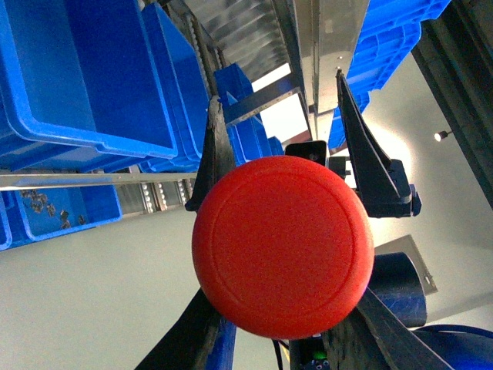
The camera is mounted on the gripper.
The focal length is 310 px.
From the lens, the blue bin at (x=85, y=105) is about 24.1 inches away.
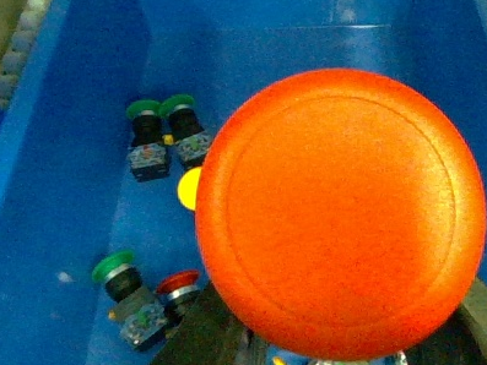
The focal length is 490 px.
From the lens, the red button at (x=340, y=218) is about 2.5 inches away.
